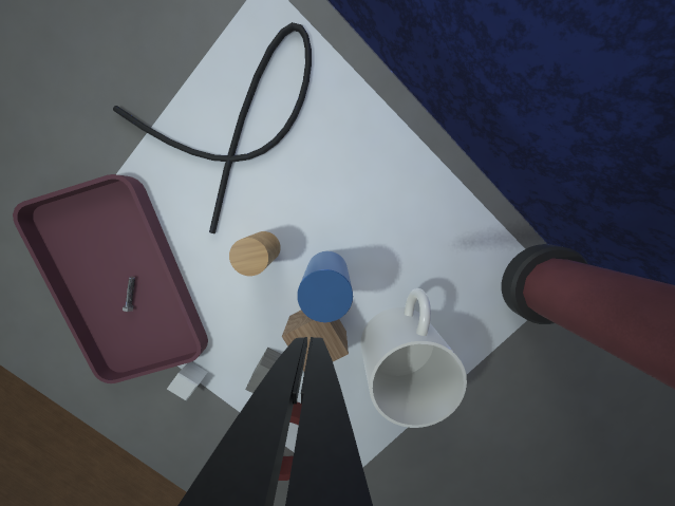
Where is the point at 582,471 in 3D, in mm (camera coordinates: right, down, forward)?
(336, 299, 361)

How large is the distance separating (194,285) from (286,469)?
0.842 ft

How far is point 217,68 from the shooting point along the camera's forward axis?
26.2 centimetres

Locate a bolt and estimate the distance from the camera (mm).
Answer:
(129, 295), 294 mm

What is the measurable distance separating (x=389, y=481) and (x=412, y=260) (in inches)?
12.14

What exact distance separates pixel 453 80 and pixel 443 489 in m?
0.865

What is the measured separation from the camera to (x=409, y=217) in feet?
0.959

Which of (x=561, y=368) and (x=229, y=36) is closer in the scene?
(x=229, y=36)

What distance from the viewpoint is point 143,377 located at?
32.5 centimetres

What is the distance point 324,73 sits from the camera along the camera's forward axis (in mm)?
264

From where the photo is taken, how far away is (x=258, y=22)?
25.5 centimetres

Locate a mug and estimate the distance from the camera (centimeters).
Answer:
[413, 370], 32.3 centimeters

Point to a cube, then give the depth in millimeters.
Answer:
[315,329], 262 millimeters

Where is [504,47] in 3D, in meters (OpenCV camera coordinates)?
(0.328, -0.404, 0.518)

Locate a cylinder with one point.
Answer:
[325,287]

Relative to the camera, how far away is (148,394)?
1.080 feet

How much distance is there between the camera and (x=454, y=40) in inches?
23.40

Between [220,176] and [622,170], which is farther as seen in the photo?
[622,170]

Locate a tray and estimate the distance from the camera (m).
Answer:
(97, 269), 0.295 m

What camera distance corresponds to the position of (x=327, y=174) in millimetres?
283

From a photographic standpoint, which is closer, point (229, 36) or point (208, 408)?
point (229, 36)

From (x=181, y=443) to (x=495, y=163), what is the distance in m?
1.021
